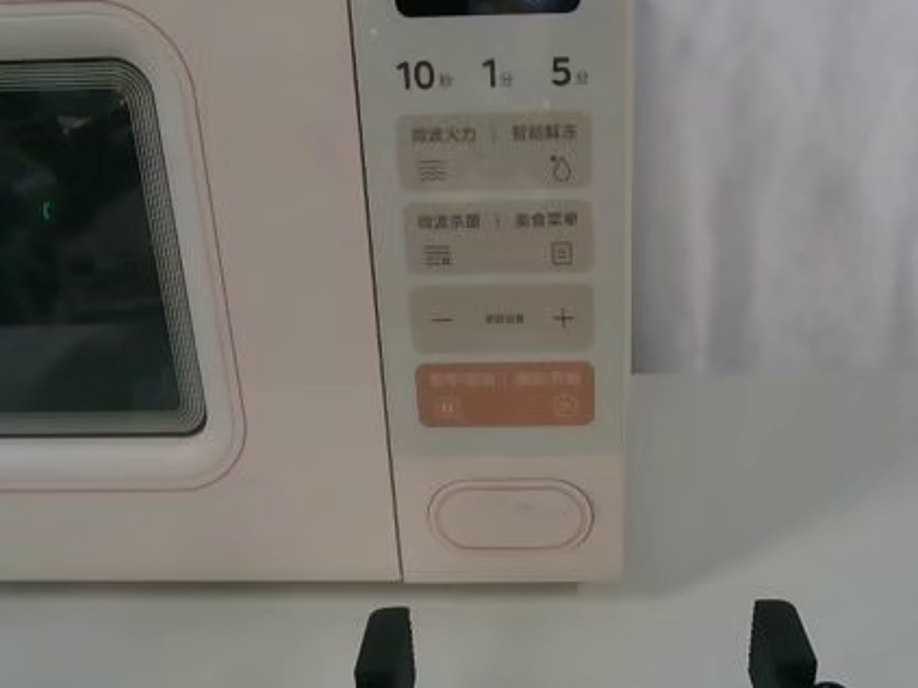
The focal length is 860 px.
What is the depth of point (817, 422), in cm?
46.0
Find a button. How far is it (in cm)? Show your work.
Position in the image: (478, 515)
Opposite edges: (430, 515), (591, 515)
Span in the image = 591 − 430 = 161 px
Physical span ≈ 5.6 cm
Depth = focal length × physical span / span in the image = 860 × 5.6 / 161 = 29.9 cm
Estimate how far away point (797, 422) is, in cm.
46.0
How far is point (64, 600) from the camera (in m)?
0.323
